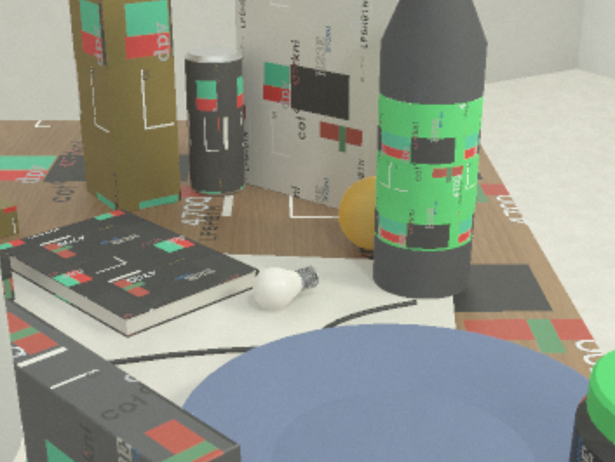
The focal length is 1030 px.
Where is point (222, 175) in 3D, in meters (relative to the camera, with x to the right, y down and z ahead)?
(-0.081, -0.052, 0.973)

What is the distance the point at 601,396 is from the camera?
376 mm

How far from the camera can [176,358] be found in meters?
0.689

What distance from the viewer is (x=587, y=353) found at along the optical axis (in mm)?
698

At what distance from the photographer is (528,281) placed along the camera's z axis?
807 mm

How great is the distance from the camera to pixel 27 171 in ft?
3.455

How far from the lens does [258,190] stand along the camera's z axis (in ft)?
3.285

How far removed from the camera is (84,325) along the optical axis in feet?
2.410

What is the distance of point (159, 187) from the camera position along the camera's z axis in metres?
0.956

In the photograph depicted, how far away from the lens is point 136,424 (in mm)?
451
